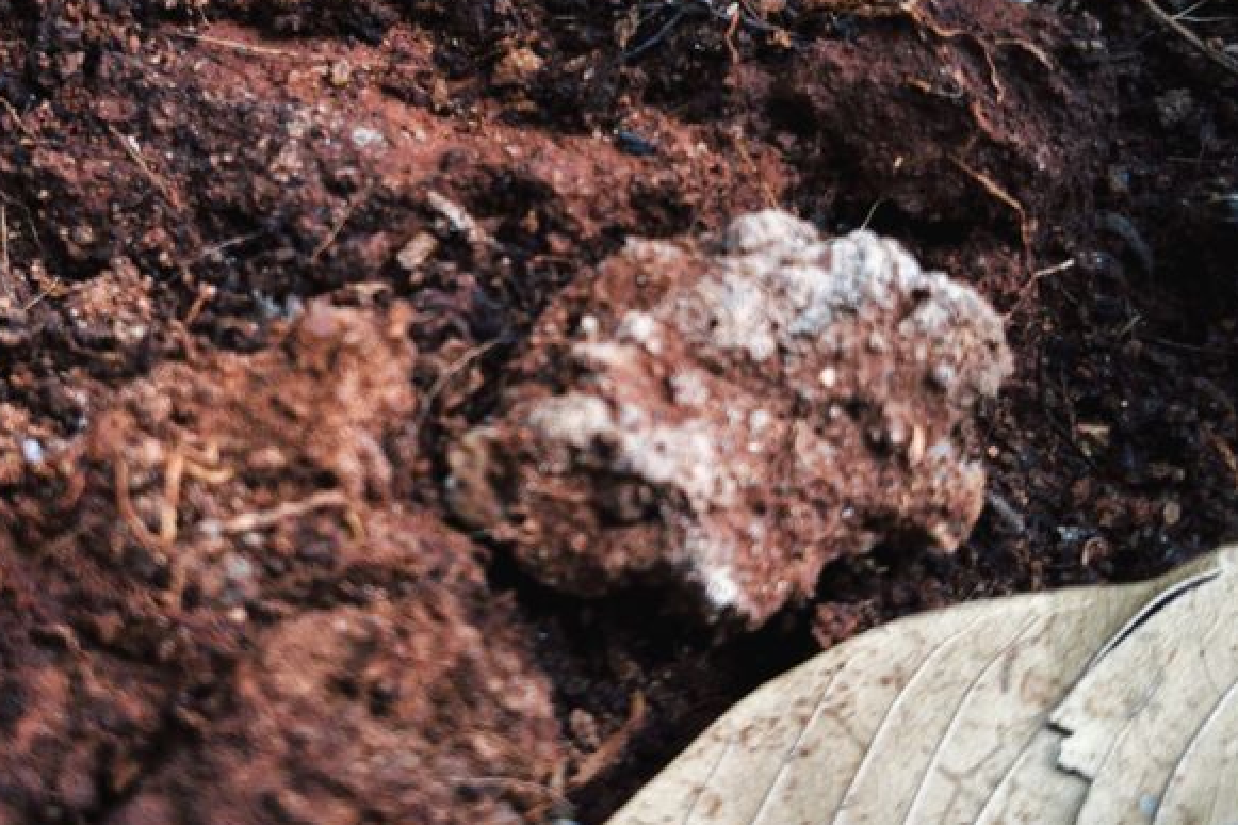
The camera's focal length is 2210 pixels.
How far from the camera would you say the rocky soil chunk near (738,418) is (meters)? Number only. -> 0.175
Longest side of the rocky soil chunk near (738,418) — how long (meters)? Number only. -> 0.046
